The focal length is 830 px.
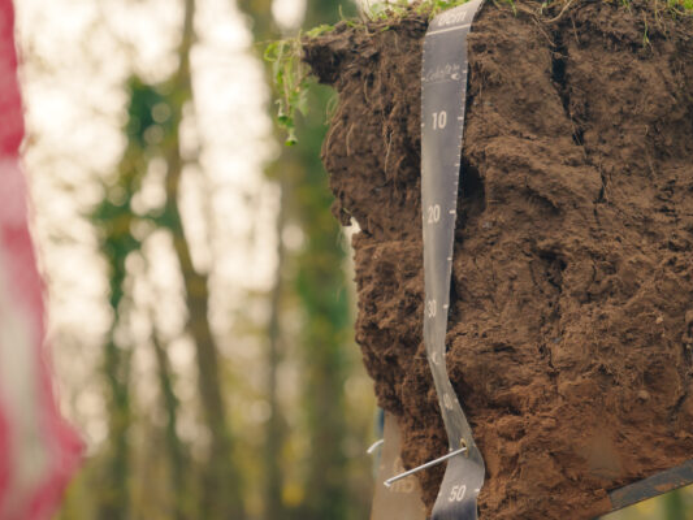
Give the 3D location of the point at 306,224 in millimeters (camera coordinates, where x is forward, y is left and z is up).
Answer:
(9324, 450, 402)

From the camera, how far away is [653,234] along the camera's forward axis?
231cm

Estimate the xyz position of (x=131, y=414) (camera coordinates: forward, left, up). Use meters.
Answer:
(13.60, 3.46, -2.50)

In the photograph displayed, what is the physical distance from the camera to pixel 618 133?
239 cm

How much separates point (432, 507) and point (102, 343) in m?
11.8

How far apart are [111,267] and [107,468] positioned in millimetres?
5383

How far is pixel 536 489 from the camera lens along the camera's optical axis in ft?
7.11

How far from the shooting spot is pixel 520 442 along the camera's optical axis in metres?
2.19

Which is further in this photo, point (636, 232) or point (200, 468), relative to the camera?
point (200, 468)

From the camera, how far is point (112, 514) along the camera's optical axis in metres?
14.7

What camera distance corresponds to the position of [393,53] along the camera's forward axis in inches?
104

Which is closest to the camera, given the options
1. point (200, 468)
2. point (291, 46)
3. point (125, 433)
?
point (291, 46)

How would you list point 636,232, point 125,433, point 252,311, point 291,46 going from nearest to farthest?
point 636,232
point 291,46
point 125,433
point 252,311

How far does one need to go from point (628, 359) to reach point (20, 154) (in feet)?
5.86

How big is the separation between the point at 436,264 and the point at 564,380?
49 cm

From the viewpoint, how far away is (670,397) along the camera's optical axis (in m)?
2.17

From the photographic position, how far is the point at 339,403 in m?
9.15

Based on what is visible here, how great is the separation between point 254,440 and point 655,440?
19959mm

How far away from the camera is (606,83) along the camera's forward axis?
2.39m

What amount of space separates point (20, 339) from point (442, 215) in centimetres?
180

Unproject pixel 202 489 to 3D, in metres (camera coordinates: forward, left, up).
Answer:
(11.04, 1.90, -3.03)

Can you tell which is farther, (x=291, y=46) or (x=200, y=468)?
(x=200, y=468)

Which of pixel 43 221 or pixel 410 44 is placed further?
pixel 43 221
